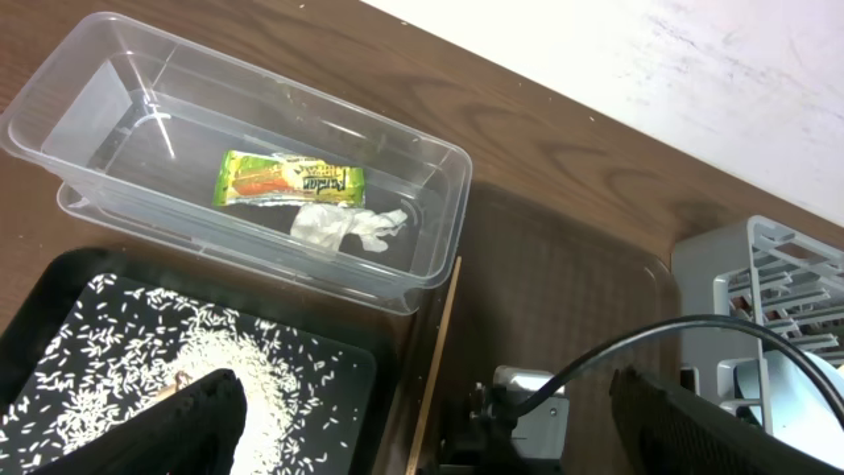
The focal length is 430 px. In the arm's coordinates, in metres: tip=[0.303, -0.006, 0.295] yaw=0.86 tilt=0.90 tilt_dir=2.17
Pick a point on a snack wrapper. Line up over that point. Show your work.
Snack wrapper: at (282, 178)
Going straight down, the gripper lands at: (310, 409)
Offset right in the image ≈ -0.049 m
Offset up in the image ≈ 0.204 m
Image right, in the arm's axes = (cos(yaw), sin(yaw)) = (cos(0.86), sin(0.86)) = (0.652, 0.758)
Image up, in the arm's axes = (-sin(yaw), cos(yaw)) = (-0.758, 0.652)
Move = offset right × image right + offset up × image up = -0.049 × (0.652, 0.758) + 0.204 × (-0.758, 0.652) = (-0.187, 0.096) m
New position = tip + move = (0.303, -0.006) + (-0.187, 0.096) = (0.116, 0.090) m
Length of the move = √((-0.187)² + 0.096²) = 0.210 m
Lined up before the move (within 0.02 m)? 0.210 ≥ 0.02, so no
